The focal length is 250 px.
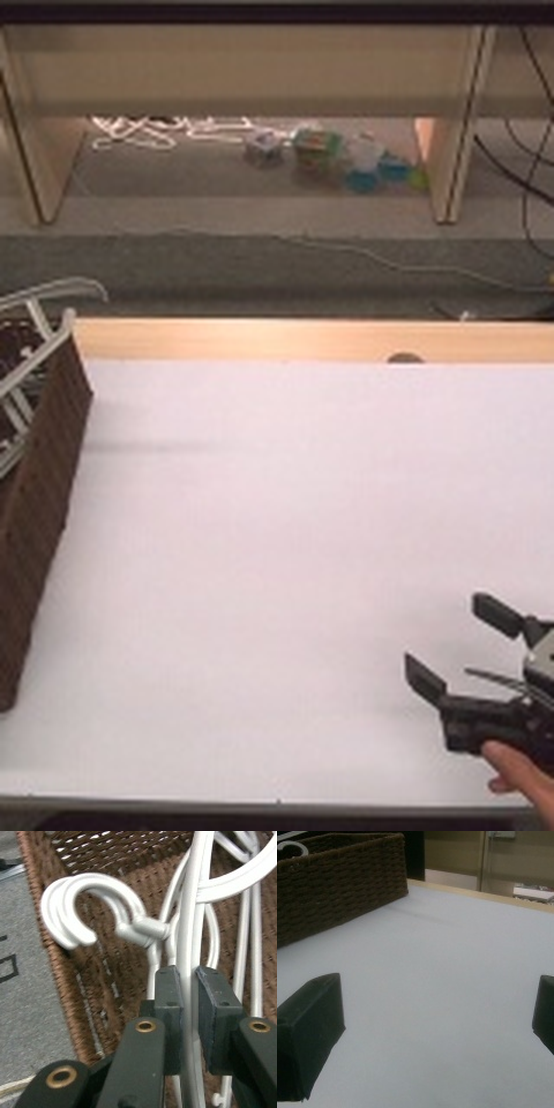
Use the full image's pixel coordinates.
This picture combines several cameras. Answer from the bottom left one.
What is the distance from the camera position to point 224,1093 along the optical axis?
0.703 ft

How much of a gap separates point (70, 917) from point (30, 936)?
1.030 meters

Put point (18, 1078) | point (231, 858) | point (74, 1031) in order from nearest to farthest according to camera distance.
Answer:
point (74, 1031) → point (231, 858) → point (18, 1078)

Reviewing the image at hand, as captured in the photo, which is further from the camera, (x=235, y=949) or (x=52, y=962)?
(x=235, y=949)

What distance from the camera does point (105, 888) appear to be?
18.8 centimetres

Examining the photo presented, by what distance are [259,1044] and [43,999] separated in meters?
1.037

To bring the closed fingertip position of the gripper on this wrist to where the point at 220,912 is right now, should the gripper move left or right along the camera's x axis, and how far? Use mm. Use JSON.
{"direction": "right", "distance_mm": 70}

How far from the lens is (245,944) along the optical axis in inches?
9.79

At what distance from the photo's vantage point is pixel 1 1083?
3.132 feet

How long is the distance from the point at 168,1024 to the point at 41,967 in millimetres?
1055

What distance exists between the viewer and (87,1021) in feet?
0.540

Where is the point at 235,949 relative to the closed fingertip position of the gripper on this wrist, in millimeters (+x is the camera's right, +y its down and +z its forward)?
(81, -29, 146)

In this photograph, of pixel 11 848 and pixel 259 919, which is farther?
pixel 11 848

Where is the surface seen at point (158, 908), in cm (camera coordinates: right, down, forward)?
(2.4, -6.9, 28.4)

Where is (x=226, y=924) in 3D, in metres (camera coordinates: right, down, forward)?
(0.097, -0.049, 0.266)

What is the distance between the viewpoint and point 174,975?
0.097m

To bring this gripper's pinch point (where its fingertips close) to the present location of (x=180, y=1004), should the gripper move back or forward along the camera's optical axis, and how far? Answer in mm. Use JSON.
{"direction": "back", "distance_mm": 33}

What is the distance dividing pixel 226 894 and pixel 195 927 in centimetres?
1.7

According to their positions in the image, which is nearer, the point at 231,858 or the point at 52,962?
the point at 52,962

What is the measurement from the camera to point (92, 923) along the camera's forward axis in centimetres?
29.4

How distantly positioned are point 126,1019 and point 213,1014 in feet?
0.610

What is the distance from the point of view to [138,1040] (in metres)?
0.066

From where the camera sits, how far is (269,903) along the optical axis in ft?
0.857

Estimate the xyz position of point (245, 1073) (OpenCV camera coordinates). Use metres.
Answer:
(0.030, 0.029, 0.067)

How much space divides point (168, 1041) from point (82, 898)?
255 mm

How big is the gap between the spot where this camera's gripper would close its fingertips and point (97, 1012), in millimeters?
109

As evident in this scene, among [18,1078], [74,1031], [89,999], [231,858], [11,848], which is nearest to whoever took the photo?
[74,1031]
